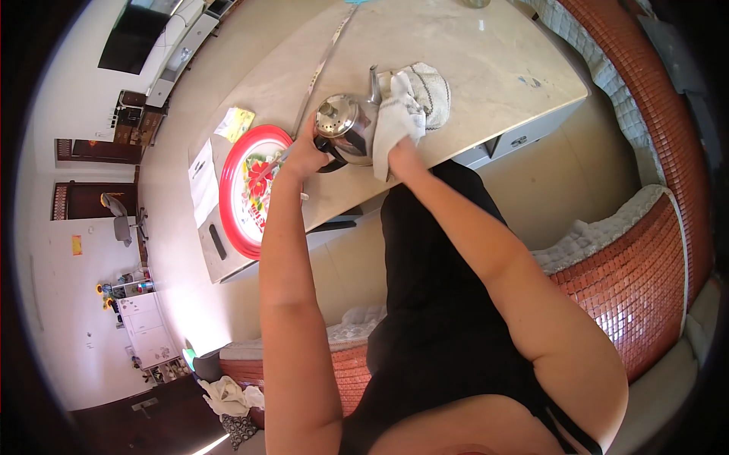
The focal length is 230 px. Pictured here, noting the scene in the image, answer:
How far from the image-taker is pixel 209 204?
762mm

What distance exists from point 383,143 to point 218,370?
4.834 feet

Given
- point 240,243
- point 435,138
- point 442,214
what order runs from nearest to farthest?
point 442,214 → point 435,138 → point 240,243

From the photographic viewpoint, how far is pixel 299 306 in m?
0.276

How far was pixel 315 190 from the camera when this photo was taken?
595 millimetres

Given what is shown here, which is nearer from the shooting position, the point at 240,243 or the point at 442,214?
the point at 442,214

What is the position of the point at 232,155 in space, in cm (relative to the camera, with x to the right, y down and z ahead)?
(-46.5, -23.0, 64.5)

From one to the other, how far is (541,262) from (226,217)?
95.5 cm

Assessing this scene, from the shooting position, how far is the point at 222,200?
26.57 inches

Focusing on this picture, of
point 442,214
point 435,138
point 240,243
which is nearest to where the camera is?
point 442,214

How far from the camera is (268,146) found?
61.6 cm

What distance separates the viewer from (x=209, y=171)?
0.756 meters

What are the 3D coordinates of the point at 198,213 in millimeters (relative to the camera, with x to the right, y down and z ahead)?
(-749, -52, 799)

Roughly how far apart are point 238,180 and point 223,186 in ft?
0.229

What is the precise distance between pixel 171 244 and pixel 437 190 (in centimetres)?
290.0

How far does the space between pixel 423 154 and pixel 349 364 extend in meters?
0.627

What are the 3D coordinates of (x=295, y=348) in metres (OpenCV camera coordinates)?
(-0.091, 0.145, 0.237)

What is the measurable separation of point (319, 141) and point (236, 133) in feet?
1.432

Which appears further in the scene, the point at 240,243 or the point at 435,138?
the point at 240,243

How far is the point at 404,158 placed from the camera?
1.230 ft

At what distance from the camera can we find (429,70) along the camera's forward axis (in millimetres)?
420

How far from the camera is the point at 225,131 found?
0.602m
